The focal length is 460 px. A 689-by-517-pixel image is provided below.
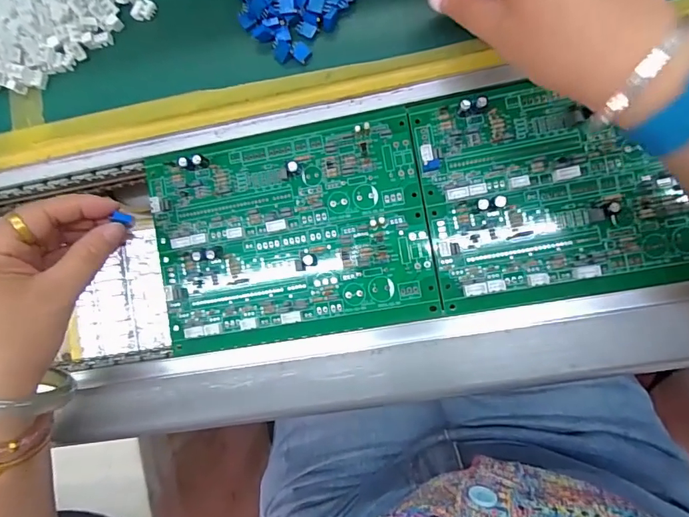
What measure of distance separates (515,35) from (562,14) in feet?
0.071

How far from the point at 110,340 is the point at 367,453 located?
25.7 cm

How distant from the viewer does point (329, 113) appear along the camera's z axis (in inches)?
11.75

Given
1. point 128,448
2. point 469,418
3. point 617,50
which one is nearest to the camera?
point 617,50

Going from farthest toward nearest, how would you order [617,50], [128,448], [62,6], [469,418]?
[128,448], [469,418], [62,6], [617,50]

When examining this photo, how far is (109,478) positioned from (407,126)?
19.32 inches

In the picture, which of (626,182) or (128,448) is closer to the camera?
(626,182)

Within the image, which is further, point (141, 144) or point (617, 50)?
point (141, 144)

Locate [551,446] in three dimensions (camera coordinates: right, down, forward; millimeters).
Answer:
(175, 159, 403)

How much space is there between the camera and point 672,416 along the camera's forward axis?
589 millimetres

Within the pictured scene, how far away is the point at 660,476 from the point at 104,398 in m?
0.444

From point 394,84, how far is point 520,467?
0.291 meters

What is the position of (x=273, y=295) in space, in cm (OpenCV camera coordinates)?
(-4.7, 2.4, 30.2)

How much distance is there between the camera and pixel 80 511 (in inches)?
18.98

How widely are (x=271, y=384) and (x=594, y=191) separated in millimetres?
233

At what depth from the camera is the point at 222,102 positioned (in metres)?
0.290

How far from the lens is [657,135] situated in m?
0.207

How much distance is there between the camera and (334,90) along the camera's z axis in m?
0.290

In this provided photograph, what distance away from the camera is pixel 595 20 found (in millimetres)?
199

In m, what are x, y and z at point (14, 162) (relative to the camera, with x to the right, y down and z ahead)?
(-0.225, -0.066, 0.298)

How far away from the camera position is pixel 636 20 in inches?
7.77

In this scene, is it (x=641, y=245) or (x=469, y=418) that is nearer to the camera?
(x=641, y=245)

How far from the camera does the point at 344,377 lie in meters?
0.283
